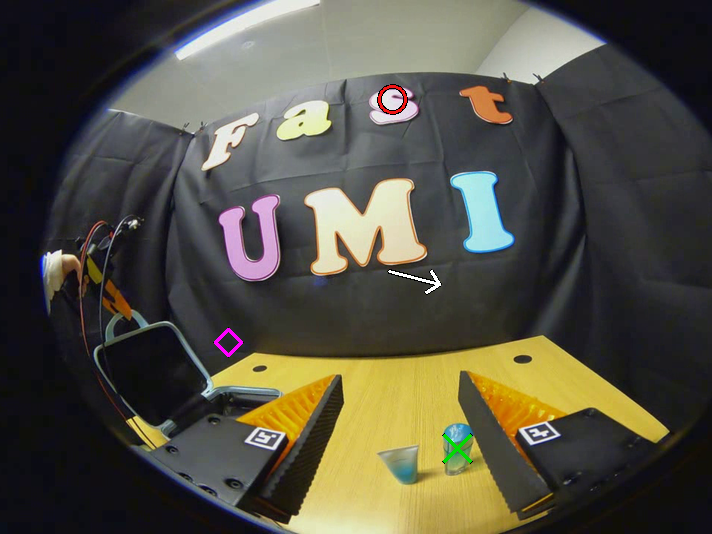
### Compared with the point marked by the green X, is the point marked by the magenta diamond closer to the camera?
no

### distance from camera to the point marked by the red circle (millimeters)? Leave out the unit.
809

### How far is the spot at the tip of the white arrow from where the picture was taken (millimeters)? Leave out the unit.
736

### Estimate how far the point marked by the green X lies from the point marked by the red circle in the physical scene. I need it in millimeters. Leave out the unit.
1280

